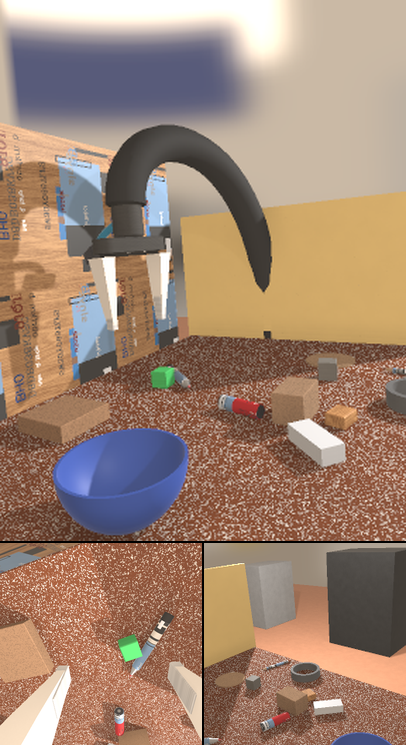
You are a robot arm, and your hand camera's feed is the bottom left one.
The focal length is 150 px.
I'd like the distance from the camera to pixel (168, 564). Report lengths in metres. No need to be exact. 0.20 metres
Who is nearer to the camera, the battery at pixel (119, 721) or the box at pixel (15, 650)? the box
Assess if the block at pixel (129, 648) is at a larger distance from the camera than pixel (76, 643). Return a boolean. false
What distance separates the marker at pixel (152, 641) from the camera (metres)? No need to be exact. 0.23 metres
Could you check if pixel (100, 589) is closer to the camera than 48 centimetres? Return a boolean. true
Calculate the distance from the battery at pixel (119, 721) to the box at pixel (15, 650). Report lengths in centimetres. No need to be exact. 25 centimetres
